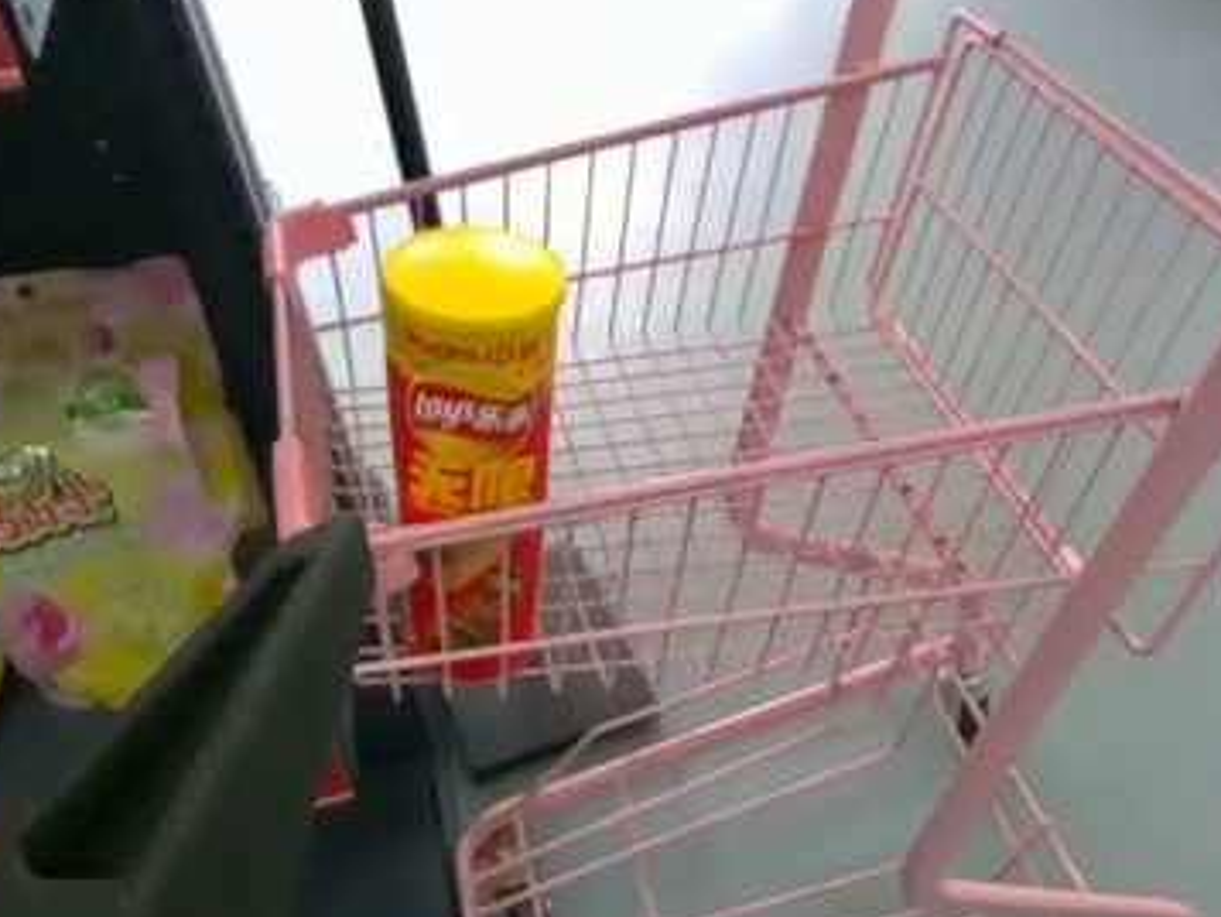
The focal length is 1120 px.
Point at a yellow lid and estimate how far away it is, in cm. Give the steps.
Location: (477, 282)
Endpoints: (384, 280), (566, 280)
Span in pixels = 566 − 384 = 182 px
Physical span ≈ 6.6 cm
Distance from the camera = focal length × physical span / span in pixels = 1120 × 6.6 / 182 = 40.6 cm
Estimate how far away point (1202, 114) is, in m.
2.44
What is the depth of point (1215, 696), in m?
1.33
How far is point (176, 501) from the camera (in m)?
0.59
